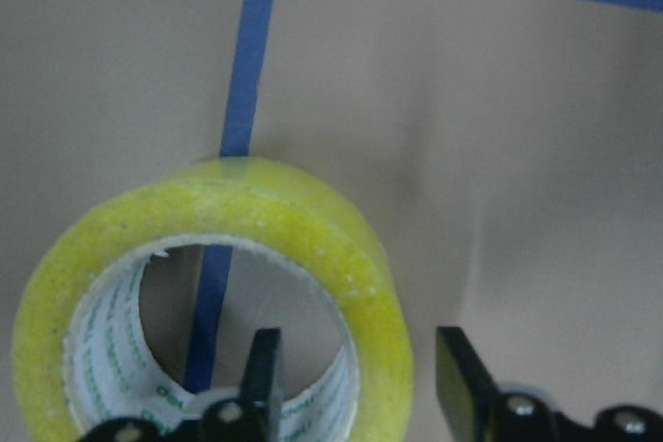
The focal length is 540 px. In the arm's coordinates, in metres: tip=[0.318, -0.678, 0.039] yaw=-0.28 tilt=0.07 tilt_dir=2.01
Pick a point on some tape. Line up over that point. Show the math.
Tape: pixel (86, 367)
Going straight down, the gripper lands at: (358, 359)
Gap right in the picture ≈ -0.079 m
Gap up in the picture ≈ 0.001 m
Picture right, in the arm's axes = (cos(yaw), sin(yaw)) = (cos(-0.28), sin(-0.28)) = (0.961, -0.276)
Picture up, in the arm's axes = (-sin(yaw), cos(yaw)) = (0.276, 0.961)
Move = gap right × picture right + gap up × picture up = -0.079 × (0.961, -0.276) + 0.001 × (0.276, 0.961) = (-0.076, 0.023) m
Target = tip + move = (0.318, -0.678) + (-0.076, 0.023) = (0.242, -0.655) m
Distance to move = √((-0.076)² + 0.023²) = 0.079 m
Lined up to begin with (within 0.02 m)? 0.079 ≥ 0.02, so no
